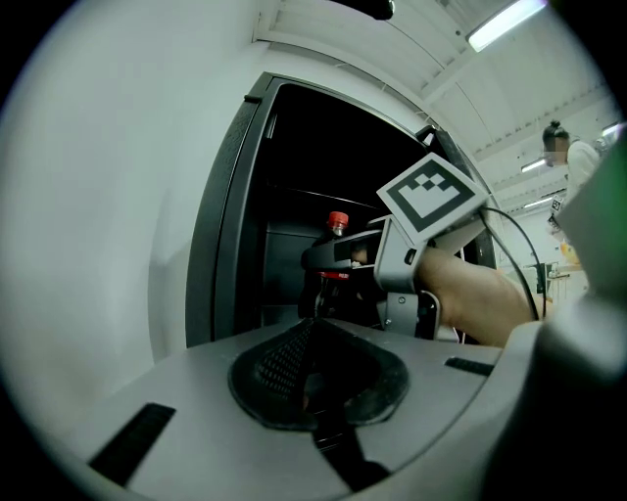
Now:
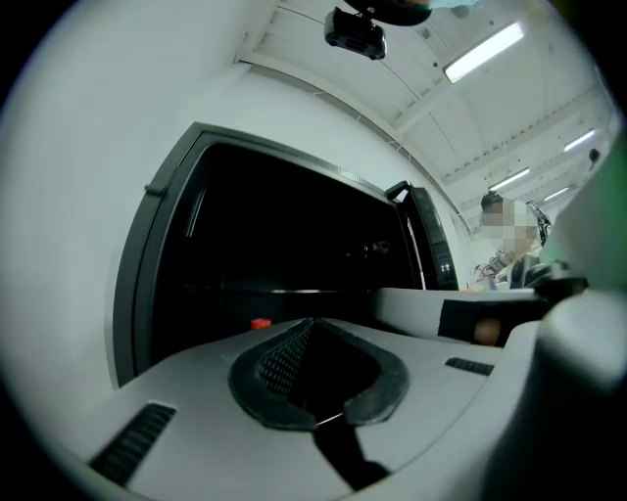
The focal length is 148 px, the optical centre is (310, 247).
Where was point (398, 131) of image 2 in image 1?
[425, 101]
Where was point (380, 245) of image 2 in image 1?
moved
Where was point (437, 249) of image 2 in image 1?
moved
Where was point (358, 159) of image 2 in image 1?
hidden
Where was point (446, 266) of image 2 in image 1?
moved
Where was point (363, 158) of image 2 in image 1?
hidden
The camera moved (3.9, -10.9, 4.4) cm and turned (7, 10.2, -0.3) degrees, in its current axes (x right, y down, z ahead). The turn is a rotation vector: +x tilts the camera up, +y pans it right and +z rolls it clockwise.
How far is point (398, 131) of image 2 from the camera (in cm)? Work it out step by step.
In image 1: (425, 101)
Lens distortion: too large to triangulate
Estimated depth ≈ 144.3 cm
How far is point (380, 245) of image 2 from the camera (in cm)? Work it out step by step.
In image 1: it moved, so can't triangulate
Estimated depth ≈ 25.6 cm
